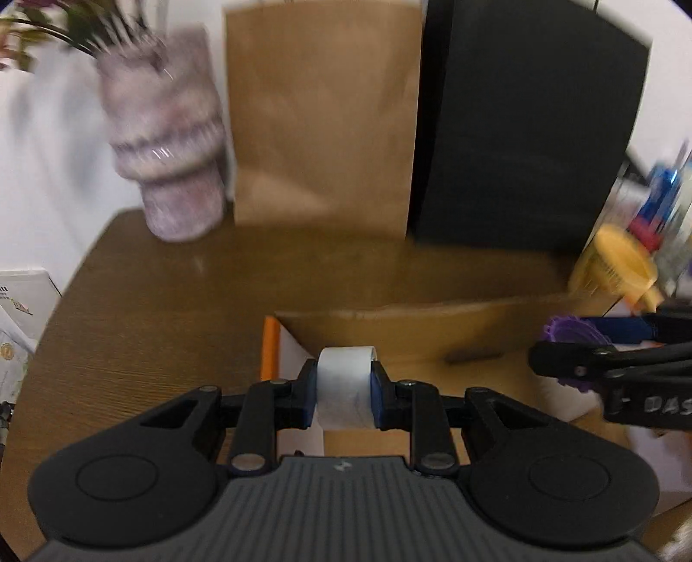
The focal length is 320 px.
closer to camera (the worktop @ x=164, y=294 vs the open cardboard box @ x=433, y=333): The open cardboard box
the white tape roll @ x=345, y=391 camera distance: 12.8 centimeters
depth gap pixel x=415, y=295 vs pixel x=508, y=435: 24.5 centimeters
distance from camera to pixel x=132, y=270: 31.5 centimeters
